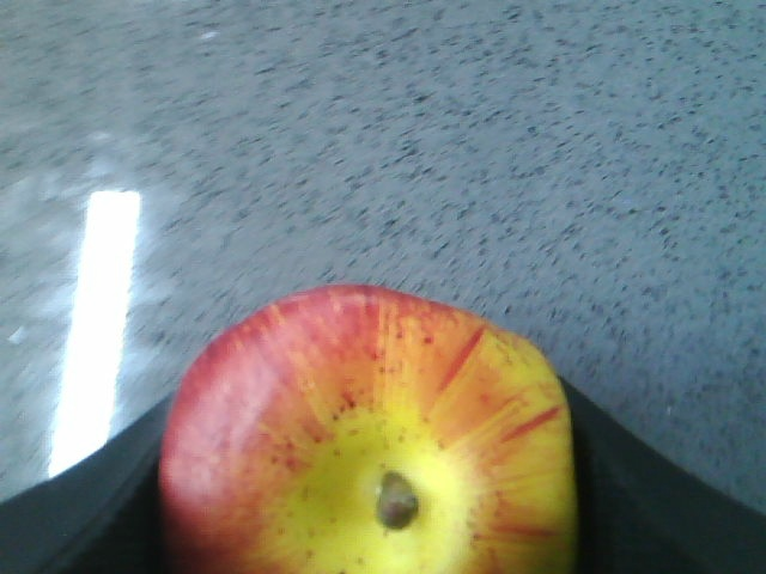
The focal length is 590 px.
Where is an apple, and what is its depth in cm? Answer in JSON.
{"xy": [363, 429], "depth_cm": 9.2}
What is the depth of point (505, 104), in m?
0.214
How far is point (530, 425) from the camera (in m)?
0.094
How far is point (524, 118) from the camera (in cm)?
21.4
